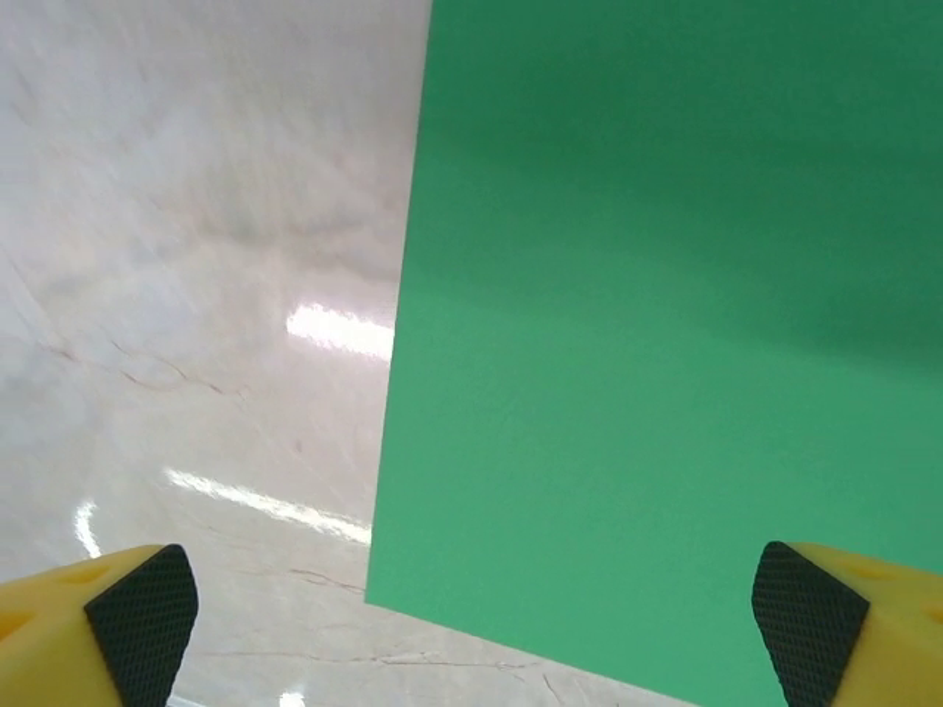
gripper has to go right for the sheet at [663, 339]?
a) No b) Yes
b
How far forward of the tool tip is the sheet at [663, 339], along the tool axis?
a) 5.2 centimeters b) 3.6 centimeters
a
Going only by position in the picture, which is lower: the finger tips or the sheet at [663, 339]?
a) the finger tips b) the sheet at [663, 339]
a
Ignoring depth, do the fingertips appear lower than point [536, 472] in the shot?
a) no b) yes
b
